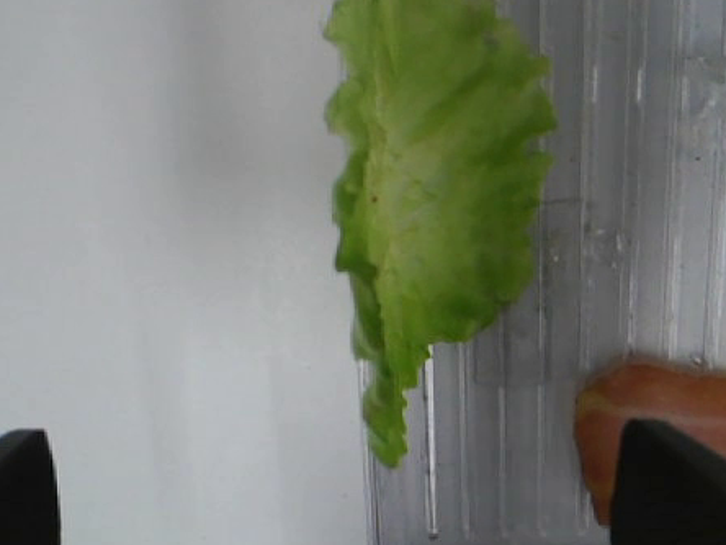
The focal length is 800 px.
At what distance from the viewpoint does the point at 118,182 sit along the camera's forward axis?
0.716 feet

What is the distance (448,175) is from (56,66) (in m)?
0.107

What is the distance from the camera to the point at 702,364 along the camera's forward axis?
230 millimetres

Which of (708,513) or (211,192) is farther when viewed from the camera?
(211,192)

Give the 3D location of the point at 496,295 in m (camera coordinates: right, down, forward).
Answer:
(0.035, 0.006, 0.215)

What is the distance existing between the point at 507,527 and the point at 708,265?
9.5 centimetres

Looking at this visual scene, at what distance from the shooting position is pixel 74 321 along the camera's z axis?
229 mm

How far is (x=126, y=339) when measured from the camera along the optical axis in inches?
9.05

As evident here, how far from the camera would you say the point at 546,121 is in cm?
20.5

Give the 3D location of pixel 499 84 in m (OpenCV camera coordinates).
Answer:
(0.033, -0.046, 0.198)

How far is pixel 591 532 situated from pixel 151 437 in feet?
0.435

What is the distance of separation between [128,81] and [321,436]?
0.113 metres

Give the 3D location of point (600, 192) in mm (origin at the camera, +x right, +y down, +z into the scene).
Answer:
(63, -21, 219)

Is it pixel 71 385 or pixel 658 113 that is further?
pixel 71 385

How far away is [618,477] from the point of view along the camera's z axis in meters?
0.122

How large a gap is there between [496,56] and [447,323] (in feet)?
0.226

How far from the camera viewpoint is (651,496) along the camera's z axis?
0.364 feet

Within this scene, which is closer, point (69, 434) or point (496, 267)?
point (496, 267)

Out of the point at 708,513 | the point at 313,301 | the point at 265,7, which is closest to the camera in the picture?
the point at 708,513

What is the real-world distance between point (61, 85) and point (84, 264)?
0.160 ft

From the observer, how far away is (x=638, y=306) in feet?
0.743

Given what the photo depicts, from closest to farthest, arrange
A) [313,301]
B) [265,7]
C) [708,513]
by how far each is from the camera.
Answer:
[708,513]
[265,7]
[313,301]

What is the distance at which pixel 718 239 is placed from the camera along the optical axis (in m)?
0.221
